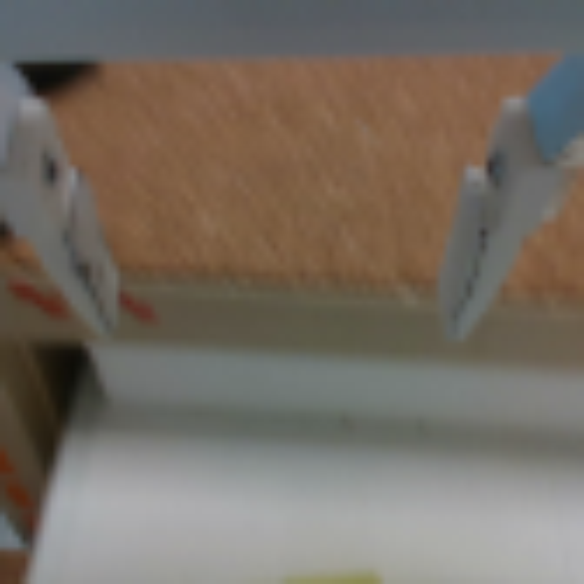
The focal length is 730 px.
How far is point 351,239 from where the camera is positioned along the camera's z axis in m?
0.257

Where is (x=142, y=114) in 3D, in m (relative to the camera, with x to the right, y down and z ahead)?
(-0.063, -0.072, 0.295)

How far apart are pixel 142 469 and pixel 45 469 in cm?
6.9

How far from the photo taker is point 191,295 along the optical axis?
25.1cm

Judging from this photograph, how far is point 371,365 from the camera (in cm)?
30.3

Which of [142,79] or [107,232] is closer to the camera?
[107,232]

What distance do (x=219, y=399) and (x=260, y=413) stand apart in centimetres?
2.0

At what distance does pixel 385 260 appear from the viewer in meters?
0.253

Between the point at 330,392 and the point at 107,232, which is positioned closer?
the point at 107,232

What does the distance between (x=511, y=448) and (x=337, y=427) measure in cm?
7.6

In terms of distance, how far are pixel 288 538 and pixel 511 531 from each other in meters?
0.090

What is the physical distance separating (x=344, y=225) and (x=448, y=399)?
103 millimetres

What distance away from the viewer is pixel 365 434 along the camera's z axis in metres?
0.322

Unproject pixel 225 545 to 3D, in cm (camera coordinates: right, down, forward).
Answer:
(-2.9, 9.9, 28.9)

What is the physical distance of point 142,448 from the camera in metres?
0.312

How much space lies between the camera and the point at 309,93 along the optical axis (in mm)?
306

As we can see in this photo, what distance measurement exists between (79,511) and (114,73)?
181 mm

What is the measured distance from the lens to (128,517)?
0.293 metres

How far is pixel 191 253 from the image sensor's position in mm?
251

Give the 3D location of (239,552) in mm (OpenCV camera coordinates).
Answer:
(-23, 102, 287)

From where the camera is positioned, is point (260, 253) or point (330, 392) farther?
point (330, 392)
